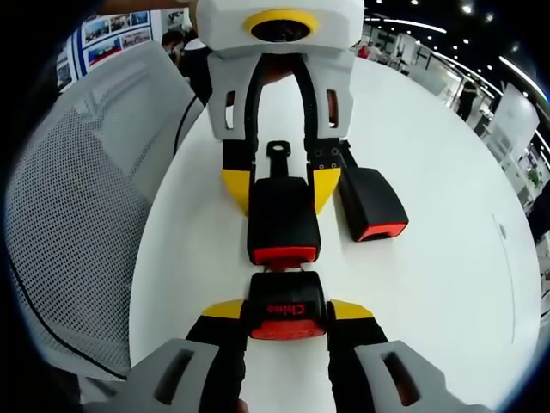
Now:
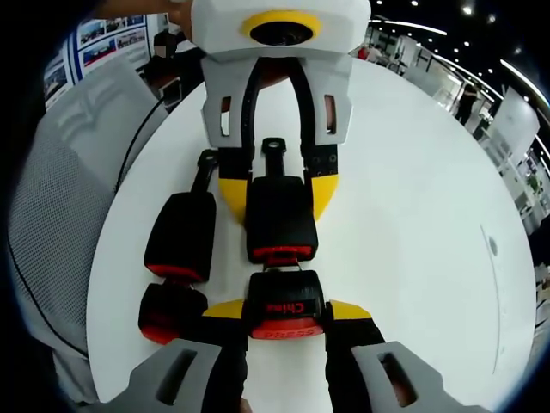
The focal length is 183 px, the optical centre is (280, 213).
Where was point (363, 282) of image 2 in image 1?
[423, 255]
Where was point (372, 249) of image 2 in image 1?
[424, 229]
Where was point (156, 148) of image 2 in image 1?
[203, 137]
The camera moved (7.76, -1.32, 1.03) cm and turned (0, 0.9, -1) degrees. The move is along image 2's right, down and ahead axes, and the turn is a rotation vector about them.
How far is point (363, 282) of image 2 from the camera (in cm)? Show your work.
In image 1: (423, 255)
Lens distortion: too large to triangulate
Depth ≈ 14.1 cm
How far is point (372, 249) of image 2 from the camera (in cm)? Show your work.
In image 1: (424, 229)
Lens distortion: too large to triangulate
Depth ≈ 15.8 cm
